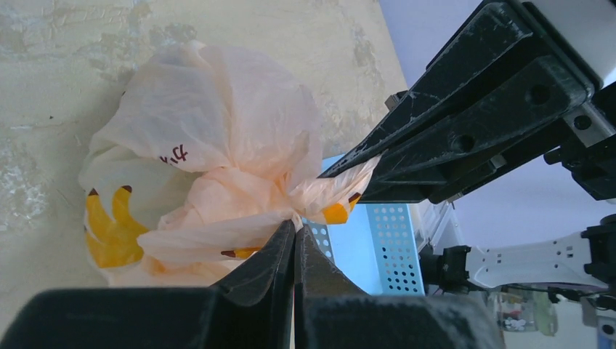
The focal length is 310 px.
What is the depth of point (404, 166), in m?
0.15
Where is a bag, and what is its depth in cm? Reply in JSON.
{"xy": [202, 166], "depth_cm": 18.2}
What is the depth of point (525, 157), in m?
0.16
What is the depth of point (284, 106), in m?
0.20
